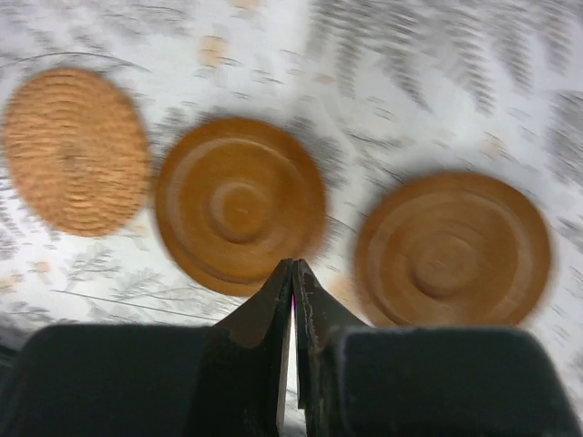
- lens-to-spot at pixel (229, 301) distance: 240 millimetres
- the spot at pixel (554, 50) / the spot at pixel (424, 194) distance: 93 millimetres
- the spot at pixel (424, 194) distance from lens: 192 millimetres
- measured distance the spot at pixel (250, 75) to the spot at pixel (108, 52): 88 millimetres
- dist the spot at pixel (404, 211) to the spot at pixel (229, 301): 128 millimetres
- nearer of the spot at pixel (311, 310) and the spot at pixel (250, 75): the spot at pixel (311, 310)
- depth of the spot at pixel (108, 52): 211 millimetres
